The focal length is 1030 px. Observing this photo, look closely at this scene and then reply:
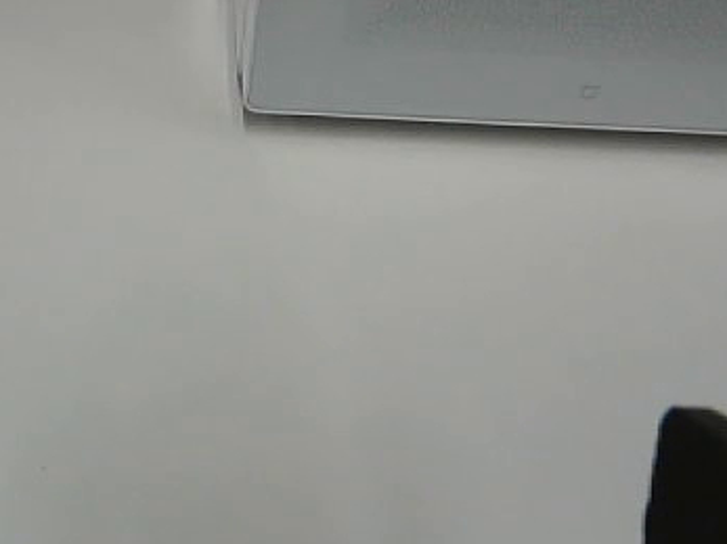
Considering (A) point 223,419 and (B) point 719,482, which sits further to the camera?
(A) point 223,419

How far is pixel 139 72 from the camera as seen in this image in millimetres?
523

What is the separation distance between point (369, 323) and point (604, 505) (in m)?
0.113

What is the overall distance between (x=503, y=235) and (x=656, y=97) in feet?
0.327

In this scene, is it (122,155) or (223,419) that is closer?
(223,419)

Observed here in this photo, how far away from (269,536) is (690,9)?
28.4 cm

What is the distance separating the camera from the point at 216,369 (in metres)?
0.414

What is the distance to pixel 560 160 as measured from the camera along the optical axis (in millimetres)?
520

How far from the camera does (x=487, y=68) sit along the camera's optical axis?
48.0 cm

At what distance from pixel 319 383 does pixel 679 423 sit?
30.2 cm

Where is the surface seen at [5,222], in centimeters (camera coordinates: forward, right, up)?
(44.6, -15.9, 2.2)

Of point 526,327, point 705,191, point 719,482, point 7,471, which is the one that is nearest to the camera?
point 719,482

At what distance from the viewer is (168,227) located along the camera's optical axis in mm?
459

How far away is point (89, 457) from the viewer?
1.249 ft

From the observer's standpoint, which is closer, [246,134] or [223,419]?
[223,419]

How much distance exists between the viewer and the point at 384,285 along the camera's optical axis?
0.454 metres

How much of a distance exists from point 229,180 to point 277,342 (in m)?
0.095

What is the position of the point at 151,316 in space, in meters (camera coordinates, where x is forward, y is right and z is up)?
(0.426, -0.088, -0.019)

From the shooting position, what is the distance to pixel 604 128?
517mm

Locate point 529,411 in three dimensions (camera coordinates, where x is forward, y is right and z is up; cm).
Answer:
(42.2, 6.4, -5.5)

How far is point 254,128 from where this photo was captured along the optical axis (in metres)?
0.506

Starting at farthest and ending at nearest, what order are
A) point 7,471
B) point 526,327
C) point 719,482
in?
point 526,327 > point 7,471 > point 719,482

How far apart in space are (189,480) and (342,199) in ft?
0.525
